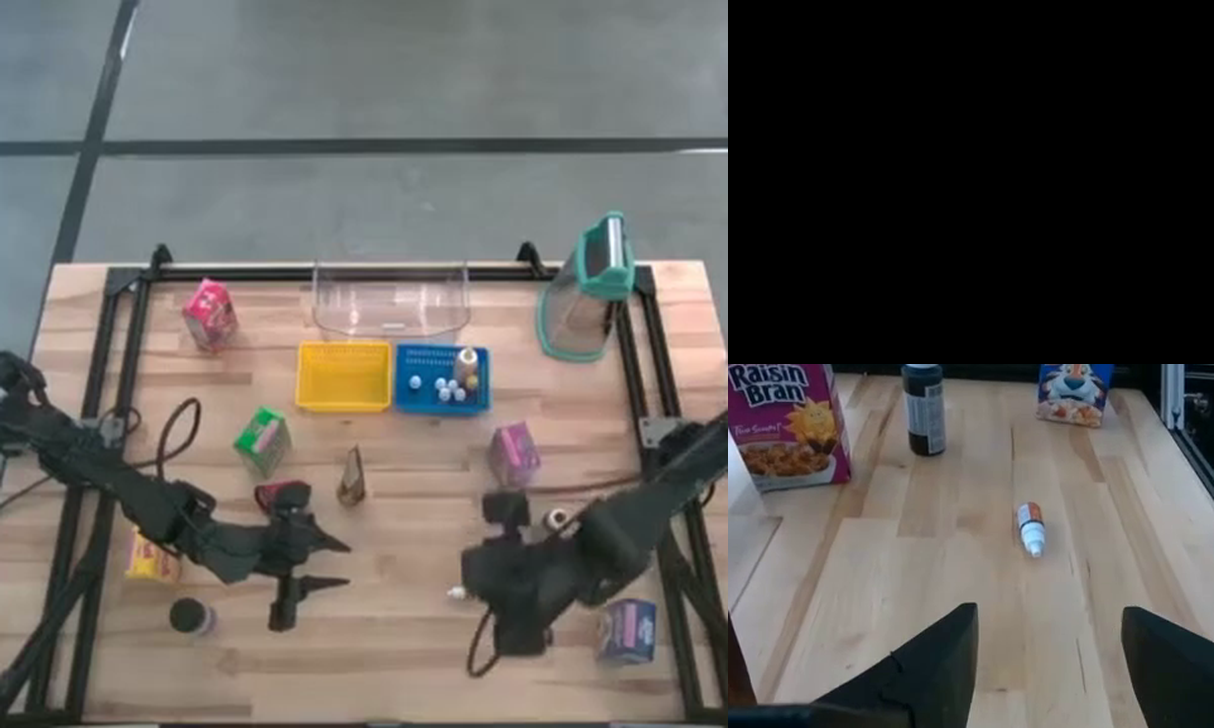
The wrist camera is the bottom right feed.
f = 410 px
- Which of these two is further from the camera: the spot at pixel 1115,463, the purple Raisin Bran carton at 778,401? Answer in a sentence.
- As for the spot at pixel 1115,463 and the purple Raisin Bran carton at 778,401, the farther away is the spot at pixel 1115,463.
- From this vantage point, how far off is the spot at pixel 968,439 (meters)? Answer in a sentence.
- Along the camera's viewing axis, the spot at pixel 968,439 is 0.418 m out.
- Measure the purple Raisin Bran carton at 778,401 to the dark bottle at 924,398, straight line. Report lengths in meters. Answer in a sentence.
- As the crow flies, the purple Raisin Bran carton at 778,401 to the dark bottle at 924,398 is 0.112 m.
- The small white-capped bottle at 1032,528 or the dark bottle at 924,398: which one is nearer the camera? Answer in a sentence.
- For the small white-capped bottle at 1032,528 versus the dark bottle at 924,398, closer to the camera is the small white-capped bottle.
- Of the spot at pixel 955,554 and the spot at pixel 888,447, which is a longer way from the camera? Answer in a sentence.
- Of the spot at pixel 955,554 and the spot at pixel 888,447, the one with the larger depth is the spot at pixel 888,447.
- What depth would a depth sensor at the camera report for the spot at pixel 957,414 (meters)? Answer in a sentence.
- Along the camera's viewing axis, the spot at pixel 957,414 is 0.459 m out.
